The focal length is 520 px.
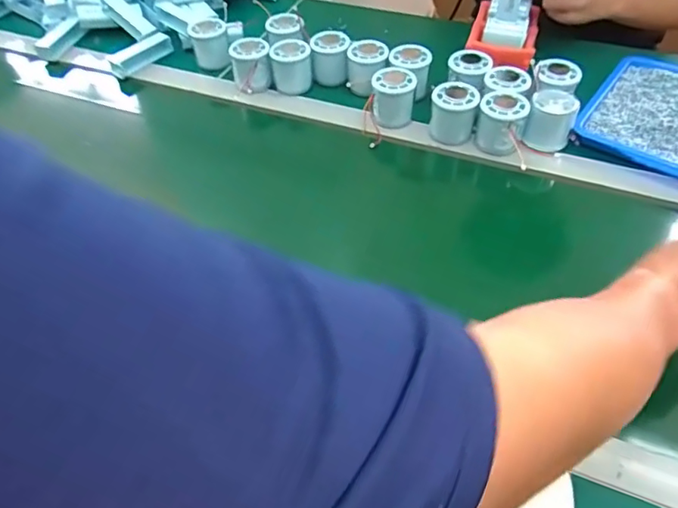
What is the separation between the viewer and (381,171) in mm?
1120

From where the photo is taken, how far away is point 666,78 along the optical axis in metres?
0.710

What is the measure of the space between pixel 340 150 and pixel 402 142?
408 millimetres

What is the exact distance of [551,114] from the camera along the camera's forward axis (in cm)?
63.1

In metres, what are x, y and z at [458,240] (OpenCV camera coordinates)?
(0.280, -0.033, 1.222)

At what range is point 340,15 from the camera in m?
0.921

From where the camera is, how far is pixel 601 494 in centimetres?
39.0

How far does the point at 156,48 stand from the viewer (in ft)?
2.737

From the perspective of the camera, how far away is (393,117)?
2.270ft

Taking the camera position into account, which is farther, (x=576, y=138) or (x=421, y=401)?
(x=576, y=138)

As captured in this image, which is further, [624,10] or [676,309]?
[624,10]

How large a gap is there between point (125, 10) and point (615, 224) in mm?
1018

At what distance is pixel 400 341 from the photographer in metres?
0.130

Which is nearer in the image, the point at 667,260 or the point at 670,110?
the point at 667,260

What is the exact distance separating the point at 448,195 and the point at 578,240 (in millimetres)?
294

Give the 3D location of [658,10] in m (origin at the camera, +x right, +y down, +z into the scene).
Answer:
(0.484, -0.369, 0.788)

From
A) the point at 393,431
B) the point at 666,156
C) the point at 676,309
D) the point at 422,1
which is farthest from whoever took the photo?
the point at 422,1

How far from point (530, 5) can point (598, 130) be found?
0.860 ft

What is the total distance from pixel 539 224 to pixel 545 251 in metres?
0.063

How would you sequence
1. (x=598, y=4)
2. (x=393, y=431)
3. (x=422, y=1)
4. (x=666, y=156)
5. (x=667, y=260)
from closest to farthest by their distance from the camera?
1. (x=393, y=431)
2. (x=667, y=260)
3. (x=666, y=156)
4. (x=598, y=4)
5. (x=422, y=1)

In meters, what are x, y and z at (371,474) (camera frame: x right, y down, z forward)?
(0.007, 0.047, 0.112)

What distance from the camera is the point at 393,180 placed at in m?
1.144

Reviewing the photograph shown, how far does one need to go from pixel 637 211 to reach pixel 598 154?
1.539 ft
